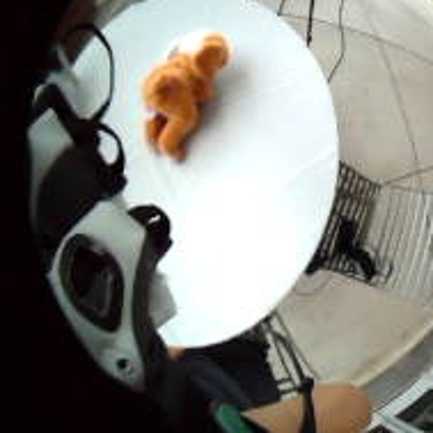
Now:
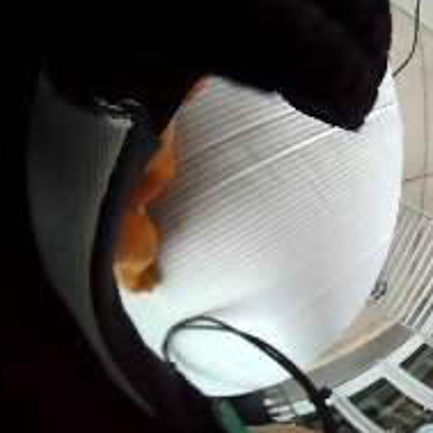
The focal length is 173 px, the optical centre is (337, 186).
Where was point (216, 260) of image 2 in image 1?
[224, 140]
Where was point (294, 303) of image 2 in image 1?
[268, 179]
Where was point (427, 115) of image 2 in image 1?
[407, 117]
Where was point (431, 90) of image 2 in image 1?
[406, 95]
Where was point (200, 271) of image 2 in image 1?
[214, 147]
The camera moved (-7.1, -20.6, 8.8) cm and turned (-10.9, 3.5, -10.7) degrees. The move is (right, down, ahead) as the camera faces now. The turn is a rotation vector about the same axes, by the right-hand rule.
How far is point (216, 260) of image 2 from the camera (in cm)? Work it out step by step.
Match in image 1: (224, 140)
Lens distortion: too large to triangulate
Depth by eye ~ 11.5 cm
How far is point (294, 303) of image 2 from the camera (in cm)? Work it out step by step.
Match in image 1: (268, 179)
Lens distortion: too large to triangulate
Depth by eye ~ 15.9 cm
